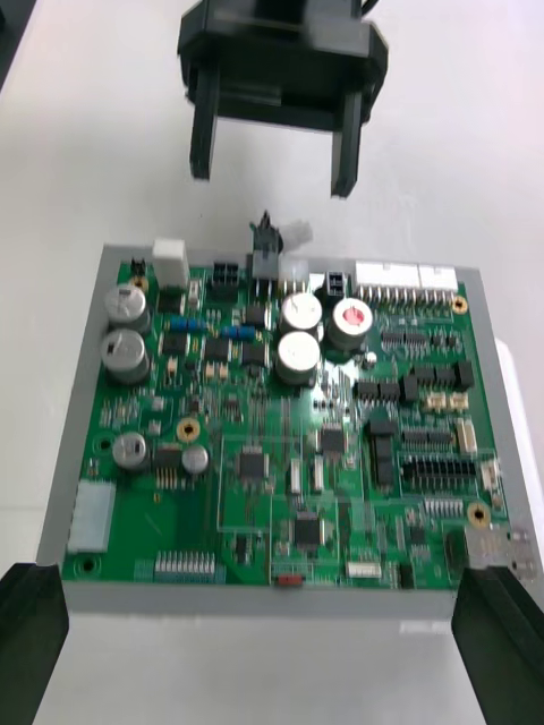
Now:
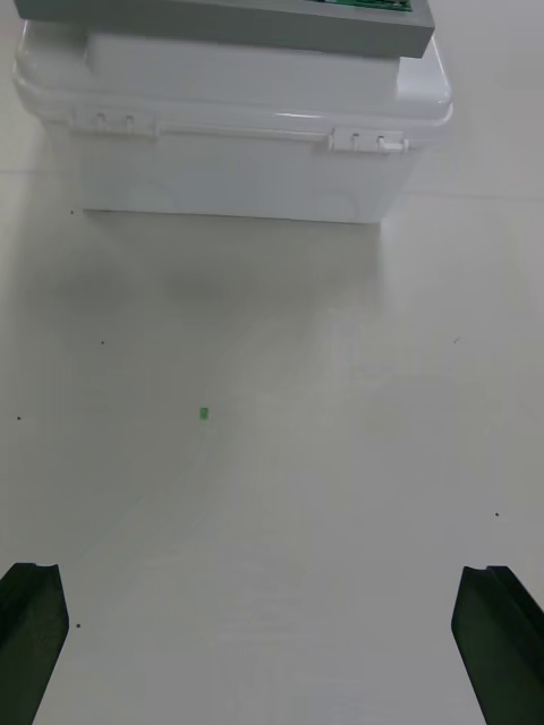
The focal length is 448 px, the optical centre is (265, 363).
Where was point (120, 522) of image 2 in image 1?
out of view
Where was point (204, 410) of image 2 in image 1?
out of view
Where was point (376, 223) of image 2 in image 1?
hidden
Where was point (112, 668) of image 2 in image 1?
out of view
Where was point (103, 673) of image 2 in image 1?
out of view
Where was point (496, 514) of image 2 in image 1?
out of view
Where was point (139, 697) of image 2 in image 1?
out of view
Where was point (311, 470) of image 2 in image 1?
out of view
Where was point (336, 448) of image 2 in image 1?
out of view
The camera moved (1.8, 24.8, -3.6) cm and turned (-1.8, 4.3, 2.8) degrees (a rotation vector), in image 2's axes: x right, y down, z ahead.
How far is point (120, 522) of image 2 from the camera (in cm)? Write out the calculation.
Same point in image 1: out of view, so can't triangulate
Estimated depth ≈ 25.7 cm
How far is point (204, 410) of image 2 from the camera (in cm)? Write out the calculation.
Same point in image 1: out of view, so can't triangulate
Estimated depth ≈ 28.8 cm
